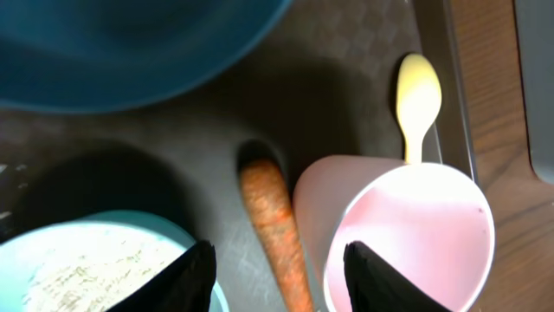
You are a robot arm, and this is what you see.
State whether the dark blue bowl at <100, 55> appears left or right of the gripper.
Left

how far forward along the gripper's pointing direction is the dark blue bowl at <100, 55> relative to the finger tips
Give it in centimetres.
Around 8.4 centimetres

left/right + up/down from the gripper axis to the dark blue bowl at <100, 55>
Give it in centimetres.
Left by 9.3 centimetres, up by 5.5 centimetres

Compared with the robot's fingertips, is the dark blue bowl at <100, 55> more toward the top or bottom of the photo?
Top

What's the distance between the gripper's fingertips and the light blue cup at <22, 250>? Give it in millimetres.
Around 112 millimetres

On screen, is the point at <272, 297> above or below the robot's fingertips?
Below

